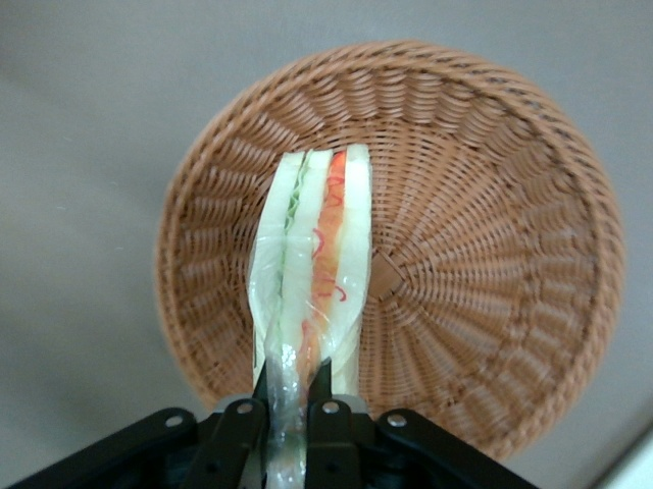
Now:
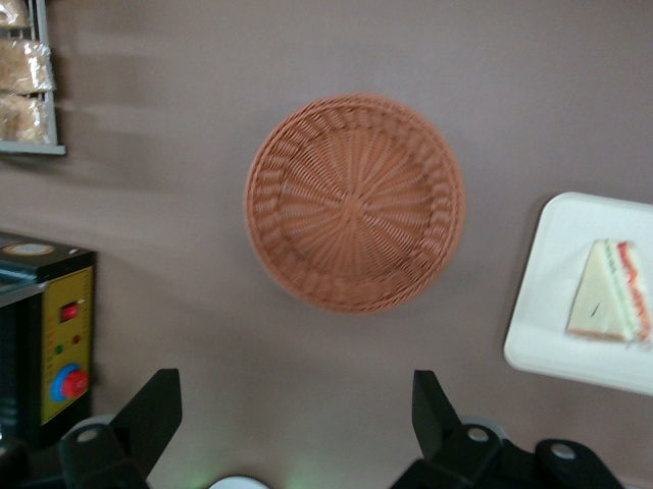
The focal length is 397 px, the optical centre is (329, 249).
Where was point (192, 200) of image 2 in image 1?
[74, 128]
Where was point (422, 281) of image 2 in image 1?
hidden
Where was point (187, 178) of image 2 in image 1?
[78, 82]
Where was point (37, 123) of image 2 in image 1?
out of view
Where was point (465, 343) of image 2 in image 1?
out of view
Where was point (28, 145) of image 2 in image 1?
out of view
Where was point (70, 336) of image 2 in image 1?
out of view
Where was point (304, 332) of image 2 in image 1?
hidden
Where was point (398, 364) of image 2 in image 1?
out of view
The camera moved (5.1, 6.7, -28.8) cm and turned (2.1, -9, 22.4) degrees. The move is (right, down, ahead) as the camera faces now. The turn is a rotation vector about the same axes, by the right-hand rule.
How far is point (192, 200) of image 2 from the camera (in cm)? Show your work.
Match in image 1: (74, 128)
Lens distortion: small
Corrected for the turn = (74, 128) rotated by (-2.1, 9, -22.4) degrees = (134, 238)
Shift in x = 134 − 192 = -58 px
Pixels from centre = 134 − 329 = -195 px
Depth = (focal length × move right − pixels from centre × move ahead) / shift = (397 × 5.1 − (-195) × (-28.8)) / (-58) = (2024.7 − 5616) / (-58) = -3591.3 / (-58) = 61.9 cm
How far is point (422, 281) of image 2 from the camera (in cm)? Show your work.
Match in image 1: hidden, so can't triangulate
Estimated depth ≈ 53.6 cm
